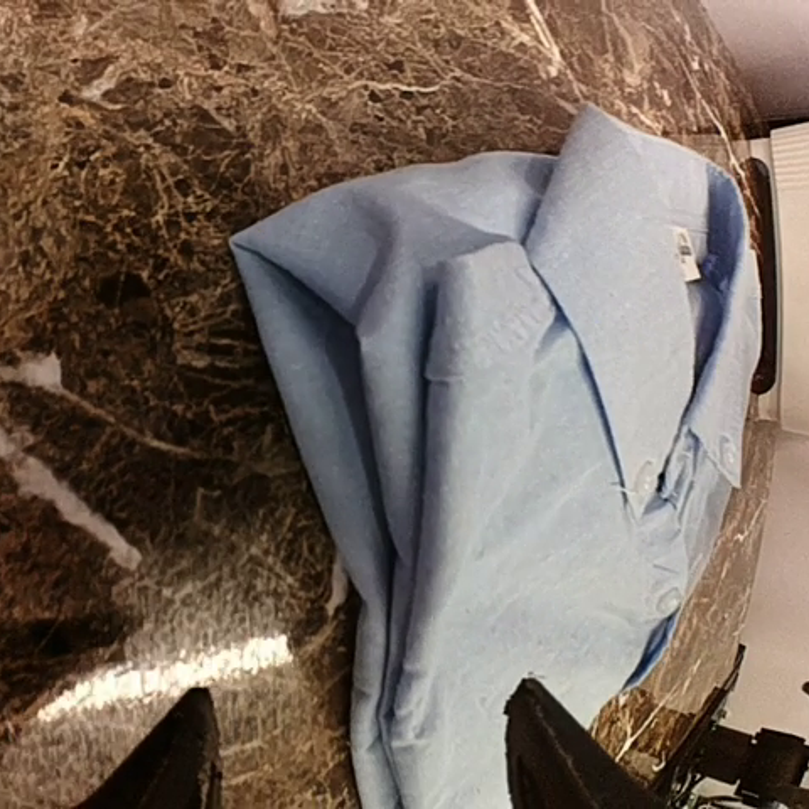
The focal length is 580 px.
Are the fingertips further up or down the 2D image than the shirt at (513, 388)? down
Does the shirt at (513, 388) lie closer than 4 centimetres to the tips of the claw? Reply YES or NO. NO
